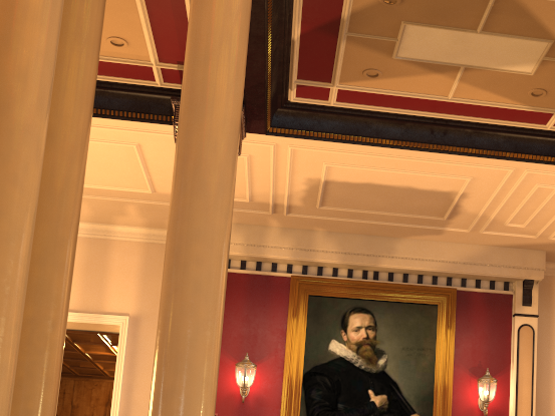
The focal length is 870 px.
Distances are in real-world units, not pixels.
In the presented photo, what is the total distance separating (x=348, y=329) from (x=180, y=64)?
5.65 meters

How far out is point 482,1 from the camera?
7161 mm

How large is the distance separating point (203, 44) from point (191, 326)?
1.64 metres

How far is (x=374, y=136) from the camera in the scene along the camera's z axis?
9.13 metres

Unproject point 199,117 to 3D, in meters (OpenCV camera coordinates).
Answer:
(-0.43, -0.49, 5.19)

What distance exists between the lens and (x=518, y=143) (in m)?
9.13

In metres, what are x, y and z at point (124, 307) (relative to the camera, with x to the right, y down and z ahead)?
(-2.22, 1.49, 13.33)

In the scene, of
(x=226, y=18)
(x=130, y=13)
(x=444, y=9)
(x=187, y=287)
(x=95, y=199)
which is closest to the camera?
(x=187, y=287)

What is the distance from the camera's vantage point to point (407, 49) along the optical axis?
7944mm

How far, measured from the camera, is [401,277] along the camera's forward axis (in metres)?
13.3

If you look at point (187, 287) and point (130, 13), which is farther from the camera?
point (130, 13)

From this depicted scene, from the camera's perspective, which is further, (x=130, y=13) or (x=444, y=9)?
(x=130, y=13)

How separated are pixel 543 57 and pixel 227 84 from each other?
365 centimetres

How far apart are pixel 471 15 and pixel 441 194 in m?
4.25

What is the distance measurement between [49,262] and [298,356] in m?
8.26

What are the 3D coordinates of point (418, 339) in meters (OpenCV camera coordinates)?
(2.11, 1.95, 12.95)

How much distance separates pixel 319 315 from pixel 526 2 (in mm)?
6903

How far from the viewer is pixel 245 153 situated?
10.7 m

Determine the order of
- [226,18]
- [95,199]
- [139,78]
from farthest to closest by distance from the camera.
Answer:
[95,199] → [139,78] → [226,18]

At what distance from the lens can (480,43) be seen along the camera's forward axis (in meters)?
7.72

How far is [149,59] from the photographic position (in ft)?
28.4

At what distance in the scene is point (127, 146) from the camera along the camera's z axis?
10.9 metres
